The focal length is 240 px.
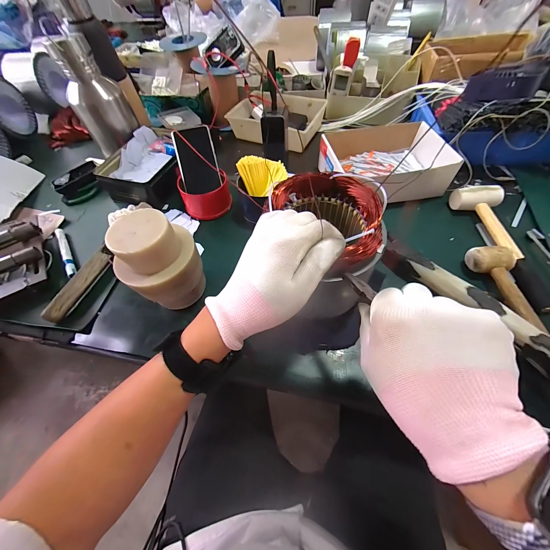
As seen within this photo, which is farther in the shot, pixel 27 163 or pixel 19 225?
pixel 27 163

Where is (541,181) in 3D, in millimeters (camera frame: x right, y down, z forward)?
(587, -206, 528)

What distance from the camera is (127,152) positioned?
584mm

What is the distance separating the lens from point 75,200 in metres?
0.578

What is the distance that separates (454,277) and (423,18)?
3.894 ft

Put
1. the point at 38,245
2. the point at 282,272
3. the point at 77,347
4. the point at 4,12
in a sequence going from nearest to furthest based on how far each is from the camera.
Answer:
the point at 282,272 → the point at 77,347 → the point at 38,245 → the point at 4,12

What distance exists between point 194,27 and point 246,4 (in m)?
0.261

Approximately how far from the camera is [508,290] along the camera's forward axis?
0.367 m

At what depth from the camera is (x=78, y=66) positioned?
516 millimetres

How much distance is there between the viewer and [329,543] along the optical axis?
1.015 ft

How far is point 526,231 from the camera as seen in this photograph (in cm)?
45.7

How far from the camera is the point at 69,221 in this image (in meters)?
0.548

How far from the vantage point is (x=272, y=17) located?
42.21 inches

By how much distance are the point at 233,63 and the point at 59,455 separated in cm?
85.3

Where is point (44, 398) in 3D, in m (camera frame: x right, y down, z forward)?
(-1.007, 0.538, 1.049)

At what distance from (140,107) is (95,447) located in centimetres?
85.8

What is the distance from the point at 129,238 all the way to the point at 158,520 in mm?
461

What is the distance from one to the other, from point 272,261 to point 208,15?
5.185ft

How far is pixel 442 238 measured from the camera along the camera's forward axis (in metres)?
0.474

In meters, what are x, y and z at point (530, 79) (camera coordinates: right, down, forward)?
(0.482, -0.370, 0.454)

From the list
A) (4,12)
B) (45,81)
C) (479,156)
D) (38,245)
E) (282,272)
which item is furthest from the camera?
(4,12)

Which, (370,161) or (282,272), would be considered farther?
(370,161)

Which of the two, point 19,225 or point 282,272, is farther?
point 19,225
